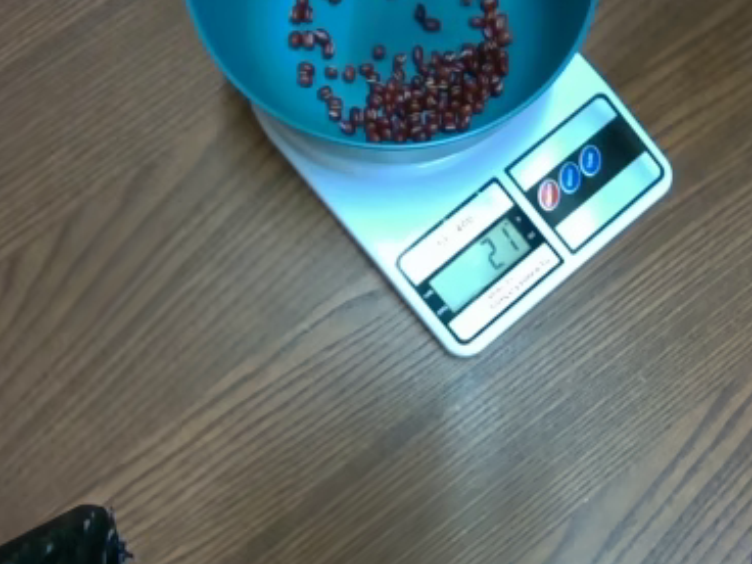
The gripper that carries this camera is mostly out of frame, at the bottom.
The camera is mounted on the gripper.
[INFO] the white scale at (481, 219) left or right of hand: right
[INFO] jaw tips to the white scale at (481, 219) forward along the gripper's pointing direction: 25.0 centimeters
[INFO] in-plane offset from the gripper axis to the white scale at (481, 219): 1.7 centimeters right, then 3.4 centimeters down
